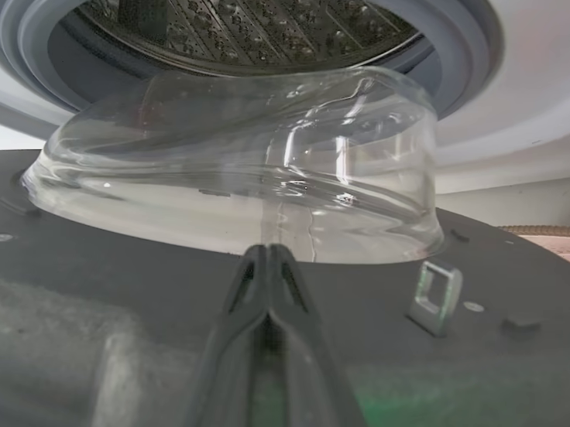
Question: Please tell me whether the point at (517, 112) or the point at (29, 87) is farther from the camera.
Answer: point at (517, 112)

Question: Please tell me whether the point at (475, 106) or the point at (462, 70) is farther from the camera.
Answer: point at (475, 106)

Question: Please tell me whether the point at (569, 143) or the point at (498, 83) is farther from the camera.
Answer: point at (569, 143)

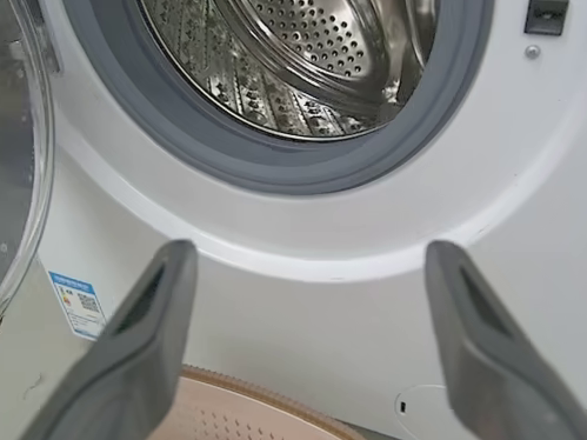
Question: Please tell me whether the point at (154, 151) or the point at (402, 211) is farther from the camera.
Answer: point at (154, 151)

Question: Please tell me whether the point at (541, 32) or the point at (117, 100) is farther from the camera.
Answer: point at (117, 100)

